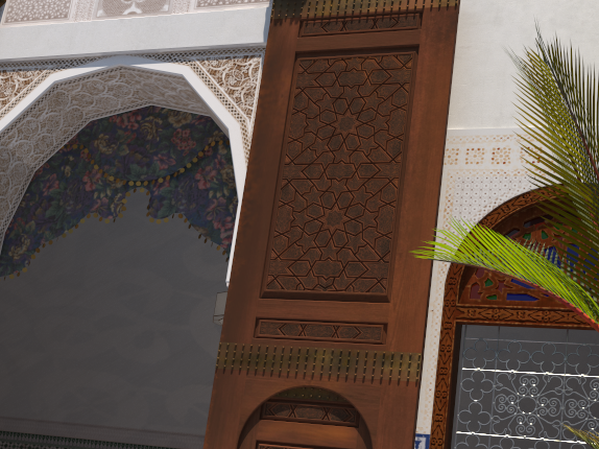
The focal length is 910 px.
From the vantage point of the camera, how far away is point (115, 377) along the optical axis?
5.28 m

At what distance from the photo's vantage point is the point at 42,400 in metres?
5.35

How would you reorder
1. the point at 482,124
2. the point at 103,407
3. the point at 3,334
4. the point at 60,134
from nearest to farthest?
1. the point at 482,124
2. the point at 60,134
3. the point at 103,407
4. the point at 3,334

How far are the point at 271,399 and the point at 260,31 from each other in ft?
3.97

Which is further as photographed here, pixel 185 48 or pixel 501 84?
pixel 185 48

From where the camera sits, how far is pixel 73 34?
3236 mm

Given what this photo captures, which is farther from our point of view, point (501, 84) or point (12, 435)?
point (12, 435)

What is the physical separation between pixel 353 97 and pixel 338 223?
1.31ft

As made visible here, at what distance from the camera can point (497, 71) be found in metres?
2.76

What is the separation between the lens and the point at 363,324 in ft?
8.15

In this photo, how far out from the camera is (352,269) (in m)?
2.55

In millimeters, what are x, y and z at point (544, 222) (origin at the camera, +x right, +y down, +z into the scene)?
(665, 1, 2561)

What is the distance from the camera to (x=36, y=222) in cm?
334

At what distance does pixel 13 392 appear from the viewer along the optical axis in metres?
5.42

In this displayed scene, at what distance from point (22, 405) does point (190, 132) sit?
9.25ft

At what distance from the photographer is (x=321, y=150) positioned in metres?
2.73

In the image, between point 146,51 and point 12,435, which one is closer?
point 146,51

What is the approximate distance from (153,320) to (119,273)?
407mm

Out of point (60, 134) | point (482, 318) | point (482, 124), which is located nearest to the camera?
point (482, 318)

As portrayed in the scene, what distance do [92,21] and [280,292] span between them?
1279 millimetres

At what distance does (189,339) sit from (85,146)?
2.05 m

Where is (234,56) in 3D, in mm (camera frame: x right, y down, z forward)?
(-212, -528, 3025)

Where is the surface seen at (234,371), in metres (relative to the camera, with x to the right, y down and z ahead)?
(-0.18, 0.41, 2.52)
